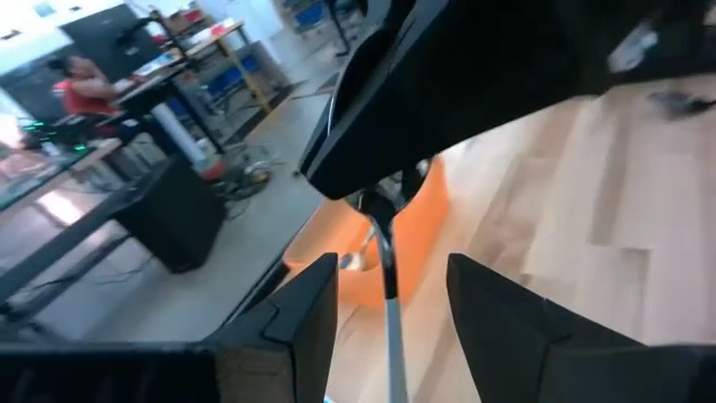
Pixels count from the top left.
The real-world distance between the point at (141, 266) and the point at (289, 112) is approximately 2.2 meters.
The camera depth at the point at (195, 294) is 2.1 meters.
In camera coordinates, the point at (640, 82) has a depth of 0.5 meters.
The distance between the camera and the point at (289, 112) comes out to 4.0 meters.
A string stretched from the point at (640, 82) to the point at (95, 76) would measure 3.3 meters.
